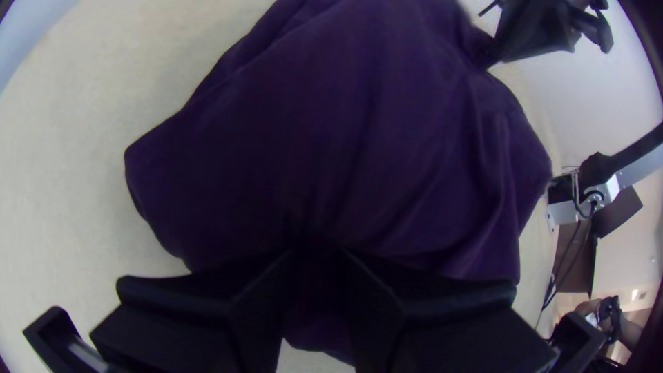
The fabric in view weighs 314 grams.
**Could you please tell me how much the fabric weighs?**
314 grams

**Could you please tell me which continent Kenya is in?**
Kenya is in Africa.

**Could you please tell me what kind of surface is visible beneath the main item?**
It is a plain, pale, smooth-looking surface.

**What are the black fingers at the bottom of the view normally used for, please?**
Gripping and picking up objects

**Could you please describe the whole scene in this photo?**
A crumpled piece of dark purple fabric lies on a pale surface, with black gripper fingers in front of it at the bottom of the view. Along the right side there are dark pieces of equipment and cables, with a light-coloured wall behind them. The view is curved at the edges, as with a wide-angle lens.

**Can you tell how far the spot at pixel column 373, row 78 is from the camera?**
11.0 centimetres

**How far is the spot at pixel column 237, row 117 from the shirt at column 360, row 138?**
5.4 centimetres

